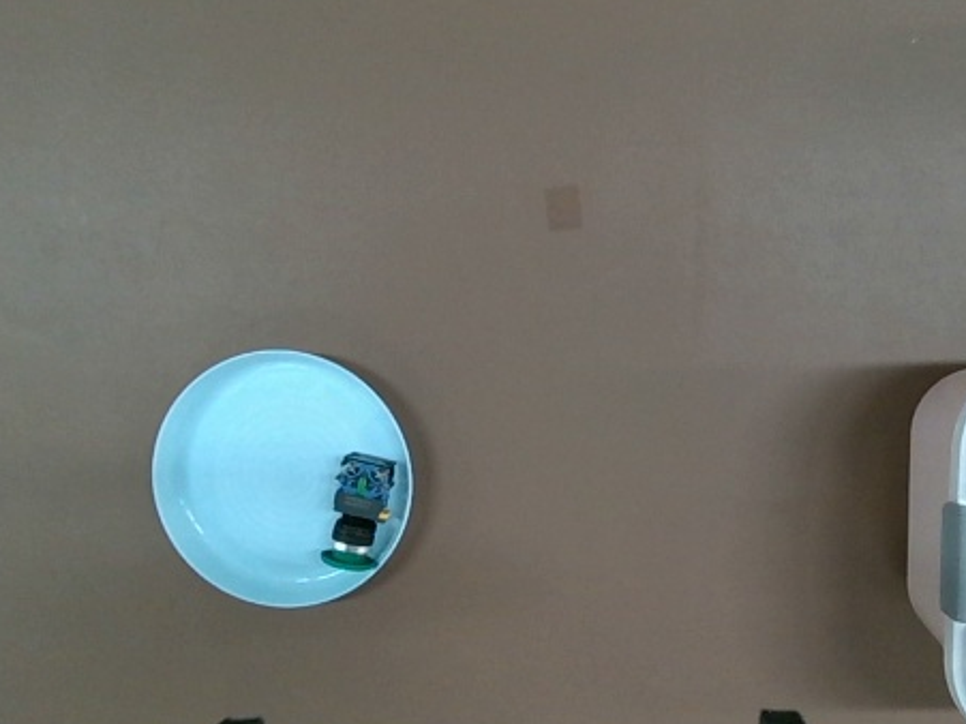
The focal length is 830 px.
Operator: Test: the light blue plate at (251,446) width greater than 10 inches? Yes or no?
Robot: no
